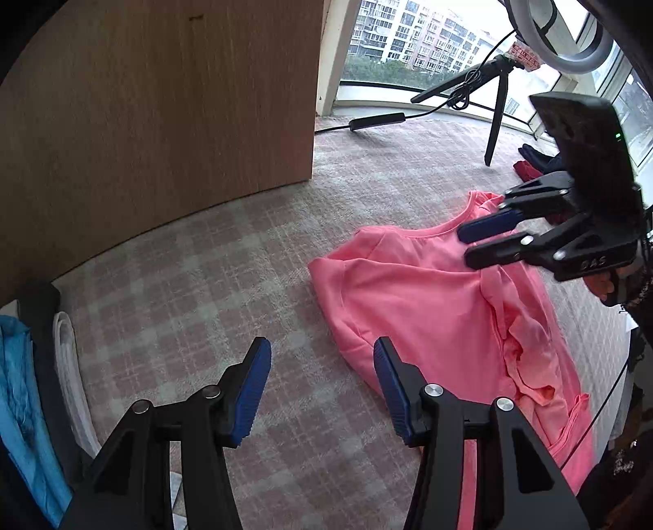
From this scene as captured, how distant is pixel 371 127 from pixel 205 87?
0.720 feet

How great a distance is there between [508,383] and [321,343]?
6.13 inches

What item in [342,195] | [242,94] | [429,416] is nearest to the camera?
[429,416]

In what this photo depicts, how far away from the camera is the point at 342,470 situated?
11.5 centimetres

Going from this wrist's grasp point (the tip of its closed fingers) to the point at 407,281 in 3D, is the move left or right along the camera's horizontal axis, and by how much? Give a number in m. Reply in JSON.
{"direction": "right", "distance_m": 0.059}

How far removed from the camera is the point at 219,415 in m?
0.066

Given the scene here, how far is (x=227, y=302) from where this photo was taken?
5.81 inches

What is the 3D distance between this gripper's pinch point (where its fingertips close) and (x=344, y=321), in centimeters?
2.3

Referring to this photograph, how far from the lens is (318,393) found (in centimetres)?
13.4

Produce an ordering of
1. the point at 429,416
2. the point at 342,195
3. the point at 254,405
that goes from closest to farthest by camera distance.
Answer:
the point at 429,416 → the point at 254,405 → the point at 342,195

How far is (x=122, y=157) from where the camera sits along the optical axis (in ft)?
0.333

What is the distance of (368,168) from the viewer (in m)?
0.224

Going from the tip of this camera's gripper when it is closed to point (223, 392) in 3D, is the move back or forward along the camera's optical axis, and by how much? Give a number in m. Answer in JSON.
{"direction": "back", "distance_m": 0.057}

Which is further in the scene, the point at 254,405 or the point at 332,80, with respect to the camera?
the point at 332,80

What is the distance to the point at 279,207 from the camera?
18.5cm

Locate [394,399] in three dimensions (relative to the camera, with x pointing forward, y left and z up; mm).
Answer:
(78, -26, -44)

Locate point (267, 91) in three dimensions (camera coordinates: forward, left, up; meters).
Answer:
(0.120, 0.033, 0.112)

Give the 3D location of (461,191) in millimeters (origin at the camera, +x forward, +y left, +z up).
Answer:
(244, -160, 97)

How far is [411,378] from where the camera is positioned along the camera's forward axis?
0.264ft

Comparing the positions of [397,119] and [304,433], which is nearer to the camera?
[304,433]

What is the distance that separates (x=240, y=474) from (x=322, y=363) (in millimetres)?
87

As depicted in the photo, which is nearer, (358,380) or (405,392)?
(405,392)

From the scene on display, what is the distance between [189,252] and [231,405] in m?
0.121

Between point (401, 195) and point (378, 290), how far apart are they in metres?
0.108

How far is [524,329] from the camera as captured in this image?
15.1cm

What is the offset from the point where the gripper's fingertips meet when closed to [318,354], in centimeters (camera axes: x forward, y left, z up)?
(1.4, 0.2, -1.3)

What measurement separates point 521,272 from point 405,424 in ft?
0.684
